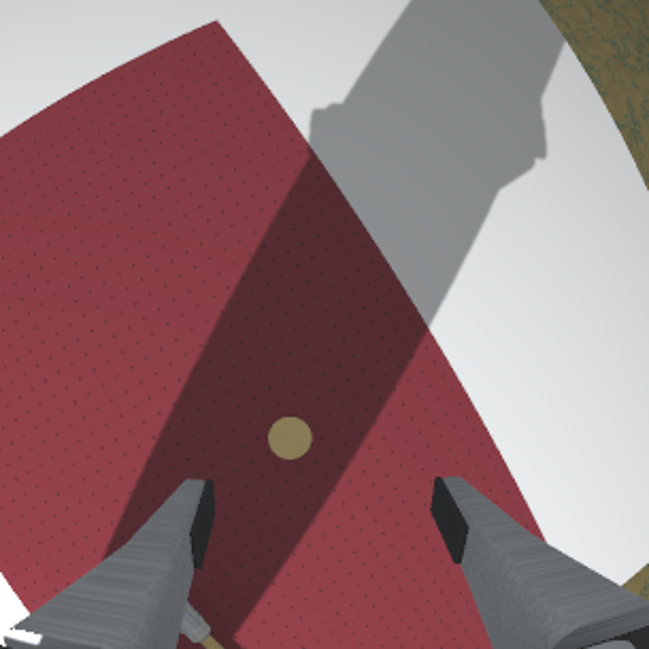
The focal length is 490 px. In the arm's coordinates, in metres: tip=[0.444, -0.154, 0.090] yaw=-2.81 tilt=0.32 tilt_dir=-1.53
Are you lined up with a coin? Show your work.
Coin: at (290, 437)
Spot straight below the gripper: (284, 435)
Offset right in the image ≈ 0.004 m
Offset up in the image ≈ -0.001 m
Image right, in the arm's axes = (cos(yaw), sin(yaw)) = (cos(-2.81), sin(-2.81)) = (-0.946, -0.326)
Image up, in the arm's axes = (-sin(yaw), cos(yaw)) = (0.326, -0.946)
Move = offset right · image right + offset up · image up = 0.004 · (-0.946, -0.326) + (-0.001) · (0.326, -0.946) = (-0.004, 0.000) m
New position = tip + move = (0.444, -0.154) + (-0.004, 0.000) = (0.440, -0.154) m
Length of the move = √((-0.004)² + 0.000²) = 0.004 m
Lined up (within 0.02 m)? 0.004 < 0.02, so yes
